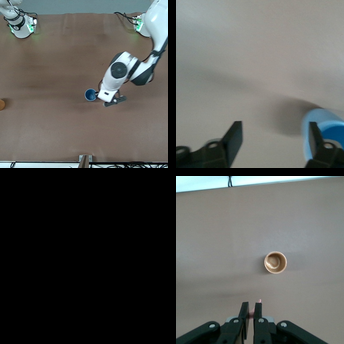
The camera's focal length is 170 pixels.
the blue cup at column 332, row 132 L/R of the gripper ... right
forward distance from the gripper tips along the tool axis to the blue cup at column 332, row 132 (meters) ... 0.099
